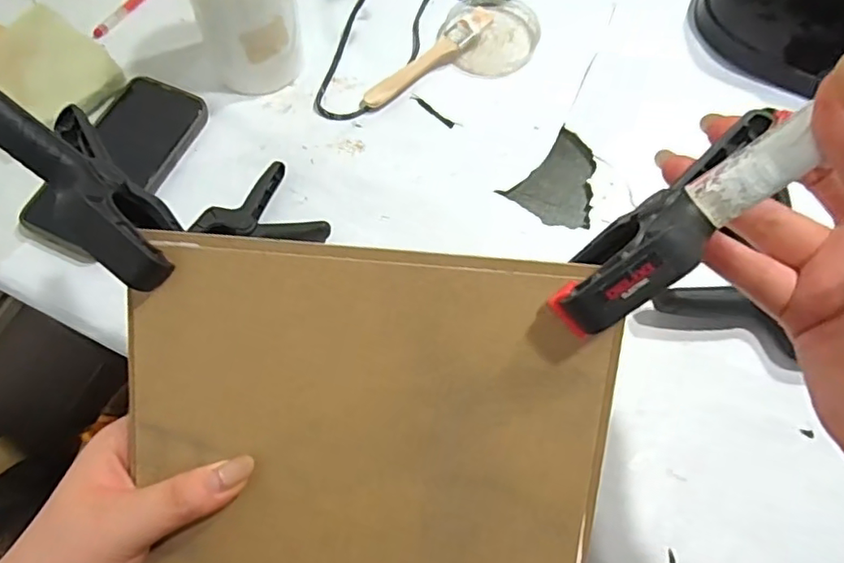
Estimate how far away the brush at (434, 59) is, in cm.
48.3
